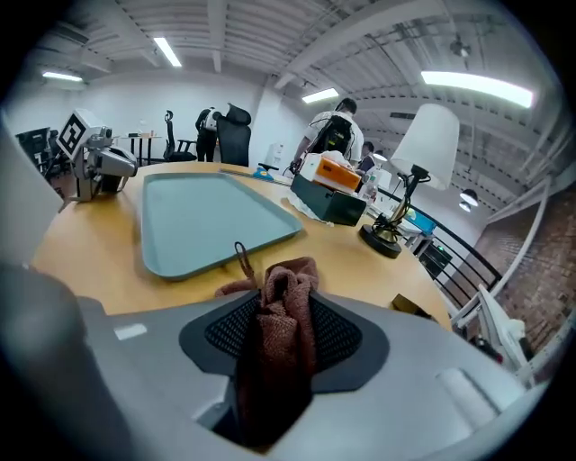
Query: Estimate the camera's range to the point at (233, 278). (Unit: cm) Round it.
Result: 13
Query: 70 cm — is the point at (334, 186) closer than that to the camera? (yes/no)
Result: Yes.
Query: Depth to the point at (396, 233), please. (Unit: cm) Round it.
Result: 30
